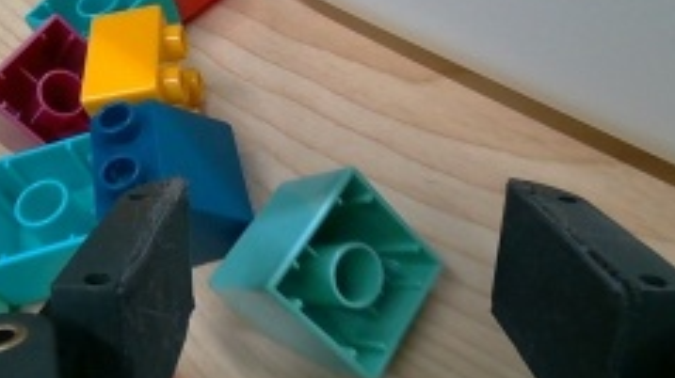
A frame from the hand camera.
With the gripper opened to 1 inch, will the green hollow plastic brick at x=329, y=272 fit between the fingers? No
